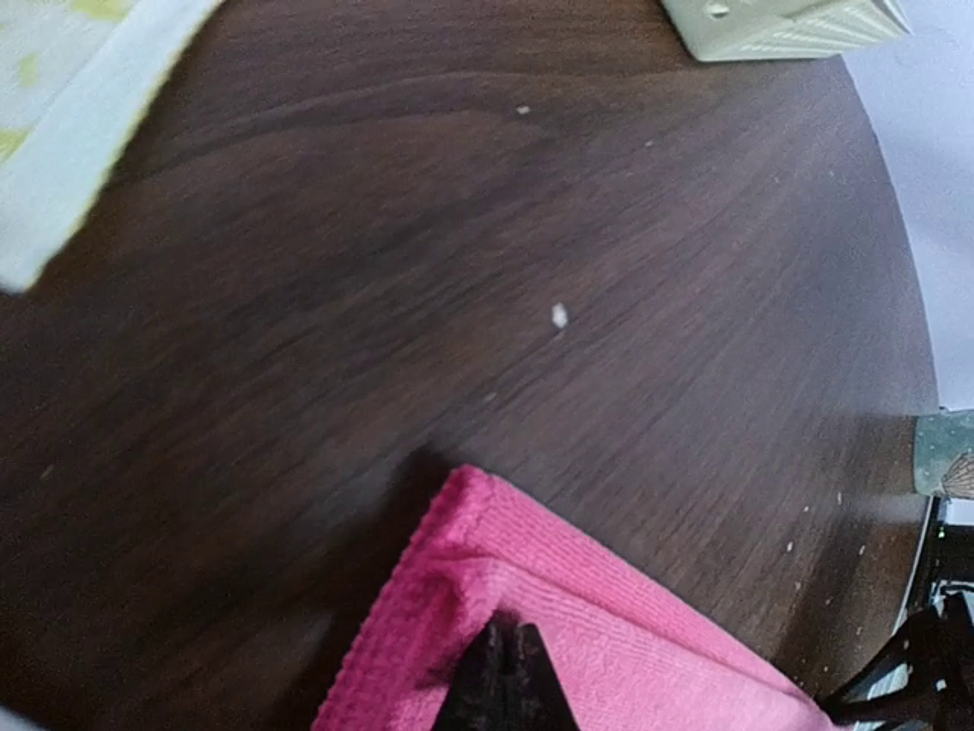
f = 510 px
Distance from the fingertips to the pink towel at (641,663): 4.9 cm.
